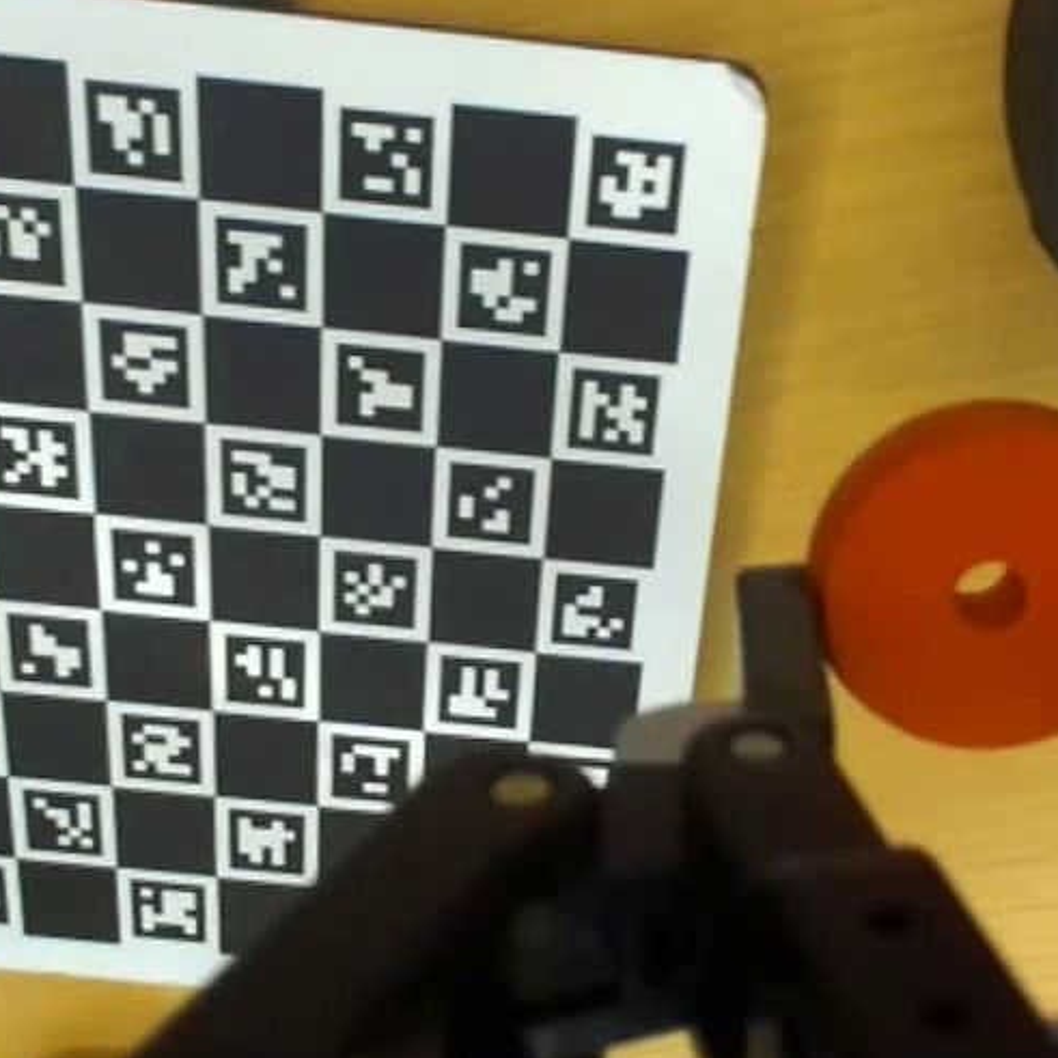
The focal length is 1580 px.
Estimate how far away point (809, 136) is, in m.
0.269
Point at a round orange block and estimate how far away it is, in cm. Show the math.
Location: (987, 537)
Opposite edges: (960, 405), (1030, 742)
Span in pixels = √((1030 − 960)² + (742 − 405)²) = 344 px
Physical span ≈ 3.6 cm
Distance from the camera = focal length × physical span / span in pixels = 1580 × 3.6 / 344 = 16.5 cm
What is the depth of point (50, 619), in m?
0.290
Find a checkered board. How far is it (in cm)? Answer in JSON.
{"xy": [20, 386], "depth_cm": 27.0}
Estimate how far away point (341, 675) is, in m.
0.294
